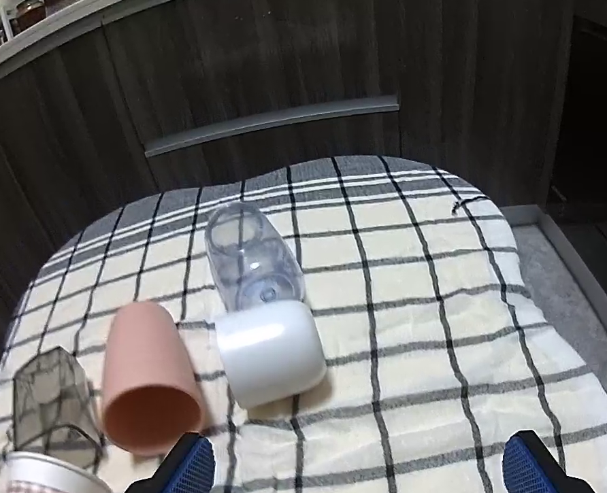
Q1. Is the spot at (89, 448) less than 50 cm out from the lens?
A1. Yes.

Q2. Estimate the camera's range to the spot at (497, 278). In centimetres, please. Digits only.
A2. 34.6

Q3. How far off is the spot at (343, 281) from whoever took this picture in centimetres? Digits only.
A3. 37.8

